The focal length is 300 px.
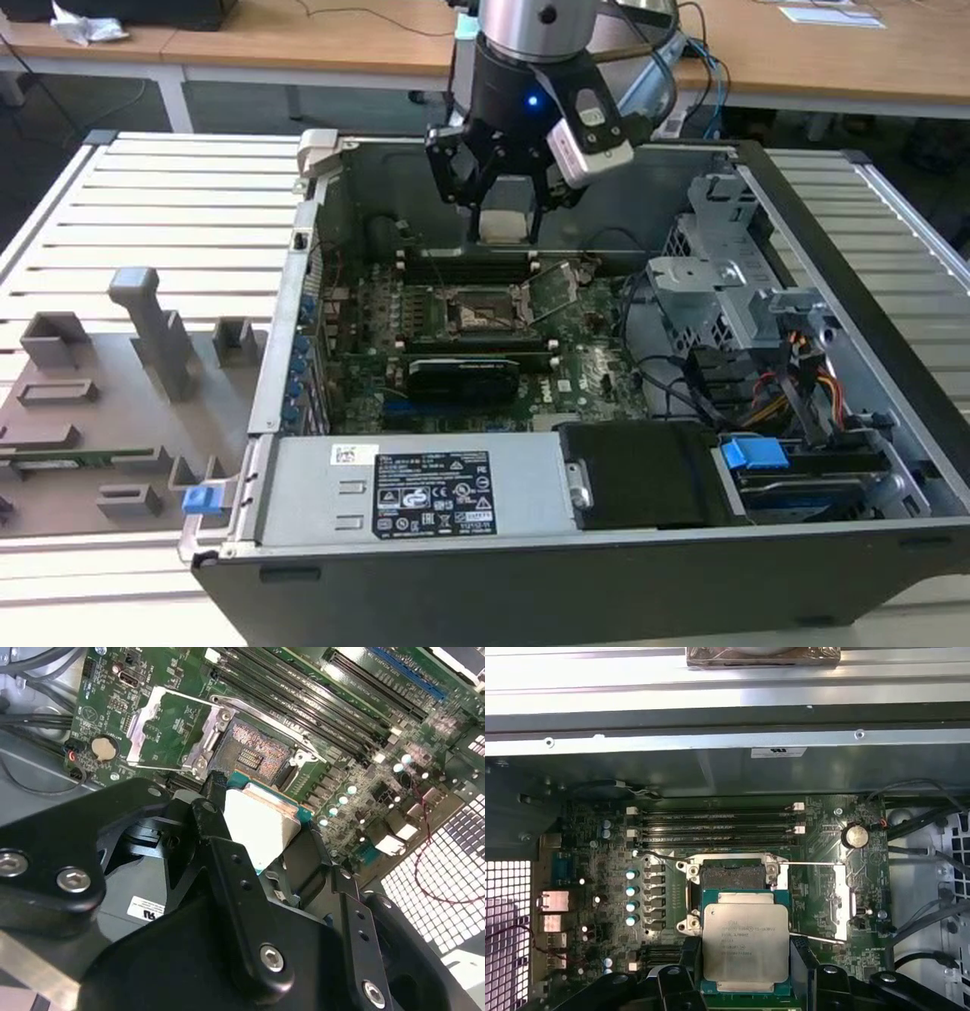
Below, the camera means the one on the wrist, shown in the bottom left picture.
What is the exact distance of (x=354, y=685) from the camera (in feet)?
0.725

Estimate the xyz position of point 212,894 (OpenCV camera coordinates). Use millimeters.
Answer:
(-7, 17, 79)

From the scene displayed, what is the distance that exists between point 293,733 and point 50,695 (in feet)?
0.663

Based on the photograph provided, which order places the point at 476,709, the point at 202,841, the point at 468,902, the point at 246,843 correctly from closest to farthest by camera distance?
the point at 202,841, the point at 246,843, the point at 476,709, the point at 468,902

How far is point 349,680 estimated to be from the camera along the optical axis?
219 millimetres

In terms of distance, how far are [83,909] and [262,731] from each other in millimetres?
213

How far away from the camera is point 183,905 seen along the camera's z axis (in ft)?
0.244

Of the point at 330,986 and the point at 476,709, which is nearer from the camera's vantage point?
the point at 330,986

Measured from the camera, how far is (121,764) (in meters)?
0.265

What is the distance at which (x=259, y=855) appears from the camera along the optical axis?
15.9cm

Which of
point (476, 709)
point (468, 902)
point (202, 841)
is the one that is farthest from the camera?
point (468, 902)

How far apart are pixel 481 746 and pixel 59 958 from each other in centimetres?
28.6

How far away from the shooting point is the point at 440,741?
0.246 meters

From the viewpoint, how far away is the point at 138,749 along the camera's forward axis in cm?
21.1

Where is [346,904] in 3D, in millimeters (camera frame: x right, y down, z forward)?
(34, 24, 95)

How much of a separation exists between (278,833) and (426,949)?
7.7 centimetres

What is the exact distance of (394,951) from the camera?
0.100 metres

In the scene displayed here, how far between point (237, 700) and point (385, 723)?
0.382 ft

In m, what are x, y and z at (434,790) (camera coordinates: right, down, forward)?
(0.166, -0.032, 0.255)

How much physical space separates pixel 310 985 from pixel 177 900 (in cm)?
4.8

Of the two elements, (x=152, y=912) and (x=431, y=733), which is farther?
(x=431, y=733)

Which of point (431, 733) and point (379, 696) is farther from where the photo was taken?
point (431, 733)

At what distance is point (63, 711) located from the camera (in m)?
0.255
